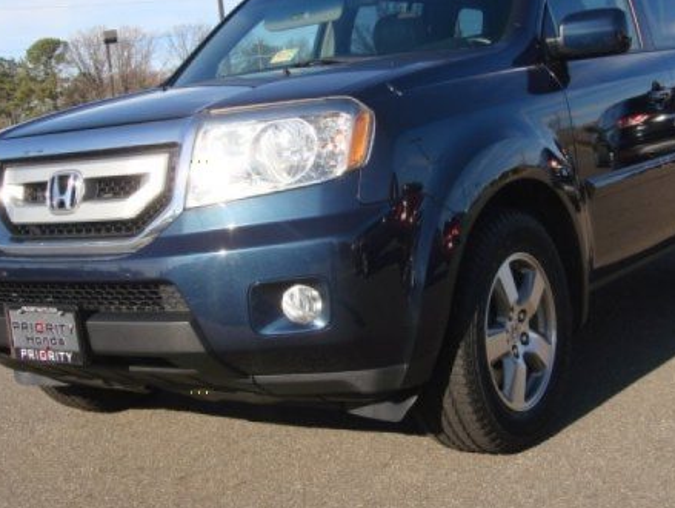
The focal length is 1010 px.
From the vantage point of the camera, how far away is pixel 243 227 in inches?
114

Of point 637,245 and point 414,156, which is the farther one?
point 637,245

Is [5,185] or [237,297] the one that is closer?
[237,297]

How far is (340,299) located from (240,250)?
0.32m

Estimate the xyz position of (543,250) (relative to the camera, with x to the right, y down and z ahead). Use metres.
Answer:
(0.73, -0.01, 3.56)

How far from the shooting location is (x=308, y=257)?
283cm

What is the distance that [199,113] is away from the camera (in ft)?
10.1

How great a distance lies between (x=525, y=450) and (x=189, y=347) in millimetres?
1265

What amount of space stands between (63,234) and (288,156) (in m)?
0.83

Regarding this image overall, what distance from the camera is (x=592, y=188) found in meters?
3.85

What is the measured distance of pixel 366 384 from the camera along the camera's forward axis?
294 centimetres

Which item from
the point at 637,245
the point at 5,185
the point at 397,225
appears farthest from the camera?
the point at 637,245

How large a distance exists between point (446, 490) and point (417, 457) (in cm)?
31

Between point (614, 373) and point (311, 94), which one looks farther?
point (614, 373)

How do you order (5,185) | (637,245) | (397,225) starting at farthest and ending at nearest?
(637,245) > (5,185) > (397,225)

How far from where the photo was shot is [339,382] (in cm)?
295

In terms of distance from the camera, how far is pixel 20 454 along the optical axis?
12.8 ft

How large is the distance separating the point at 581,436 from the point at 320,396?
112 centimetres

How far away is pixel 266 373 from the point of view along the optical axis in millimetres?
2988

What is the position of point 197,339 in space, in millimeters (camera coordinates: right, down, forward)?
(-406, 248, 2953)

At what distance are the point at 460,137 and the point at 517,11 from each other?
92 cm

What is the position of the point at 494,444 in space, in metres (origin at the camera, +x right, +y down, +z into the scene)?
(0.52, 0.63, 3.36)

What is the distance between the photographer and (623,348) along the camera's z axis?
187 inches
